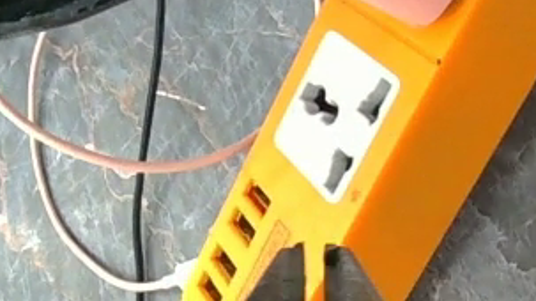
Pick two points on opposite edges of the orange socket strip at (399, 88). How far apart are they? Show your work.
Real span ~ 5.4 cm
Edge pixels: (308, 34), (495, 145)
Apparent span = sqrt((495 - 308)**2 + (145 - 34)**2) = 217 px
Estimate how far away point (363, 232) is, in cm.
17.5
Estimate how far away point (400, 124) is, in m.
0.166
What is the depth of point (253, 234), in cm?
20.7
